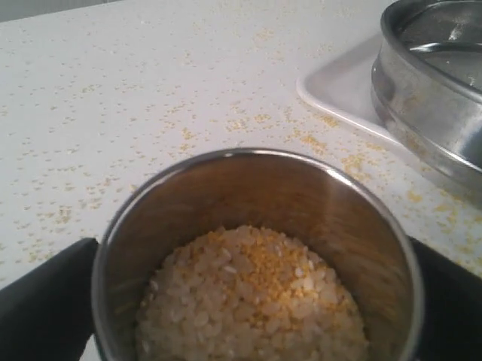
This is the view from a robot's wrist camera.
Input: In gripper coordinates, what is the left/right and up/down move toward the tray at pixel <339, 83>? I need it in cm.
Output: Right by 7.1 cm; up by 3.1 cm.
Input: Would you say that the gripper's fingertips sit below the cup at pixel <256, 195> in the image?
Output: Yes.
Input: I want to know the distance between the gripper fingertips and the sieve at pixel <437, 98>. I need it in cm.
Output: 12.3 cm.
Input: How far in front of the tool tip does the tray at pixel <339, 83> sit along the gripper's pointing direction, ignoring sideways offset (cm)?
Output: 17.5 cm.
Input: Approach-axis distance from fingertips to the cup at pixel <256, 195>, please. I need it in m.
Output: 0.016 m.
